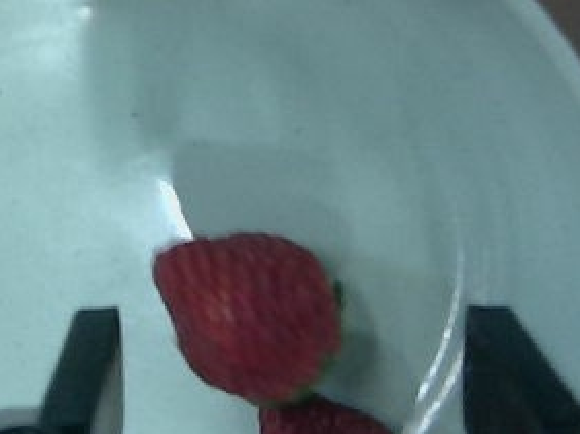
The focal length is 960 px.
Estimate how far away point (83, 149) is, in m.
0.20
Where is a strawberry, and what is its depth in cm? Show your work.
Position in the image: (254, 305)
Edge pixels: (226, 238), (288, 399)
Apparent span = sqrt((288 - 226)**2 + (399 - 238)**2) = 173 px
Actual span ~ 3.7 cm
Depth = focal length * actual span / apparent span = 960 * 3.7 / 173 = 20.5 cm
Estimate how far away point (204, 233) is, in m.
0.21
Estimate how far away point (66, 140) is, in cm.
20.3
